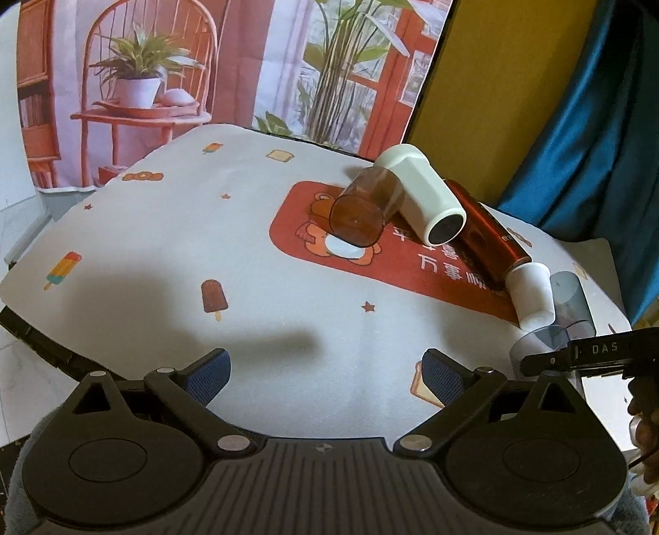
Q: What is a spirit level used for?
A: A spirit level is used to check whether a surface is horizontal or vertical.
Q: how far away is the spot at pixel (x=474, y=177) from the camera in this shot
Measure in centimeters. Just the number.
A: 63.1
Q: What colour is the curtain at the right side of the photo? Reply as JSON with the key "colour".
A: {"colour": "blue"}
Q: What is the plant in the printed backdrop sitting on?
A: The potted plant is on a chair.
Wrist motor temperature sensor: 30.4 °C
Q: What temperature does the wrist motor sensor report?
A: 30.4 °C
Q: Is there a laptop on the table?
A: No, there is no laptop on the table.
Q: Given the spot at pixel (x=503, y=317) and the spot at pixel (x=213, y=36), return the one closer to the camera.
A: spot at pixel (x=503, y=317)
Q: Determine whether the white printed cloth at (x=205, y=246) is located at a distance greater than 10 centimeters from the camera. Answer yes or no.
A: Yes
